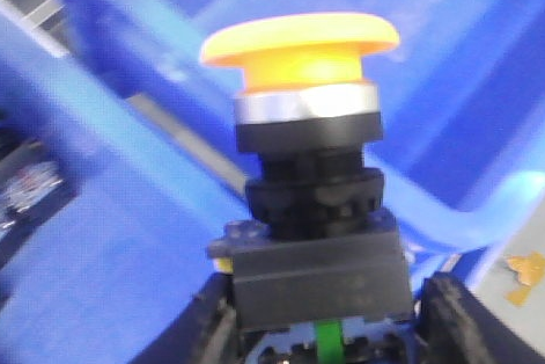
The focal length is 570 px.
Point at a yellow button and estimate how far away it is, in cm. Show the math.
Position in the image: (297, 51)
Endpoints: (205, 63), (398, 39)
Size in the image = √((398 − 205)² + (63 − 39)²) = 194 px
Real size ≈ 3.4 cm
Depth = focal length × real size ÷ size in the image = 570 × 3.4 ÷ 194 = 10.0 cm
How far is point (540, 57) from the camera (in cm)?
47.2
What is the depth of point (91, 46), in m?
0.362
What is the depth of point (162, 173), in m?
0.237
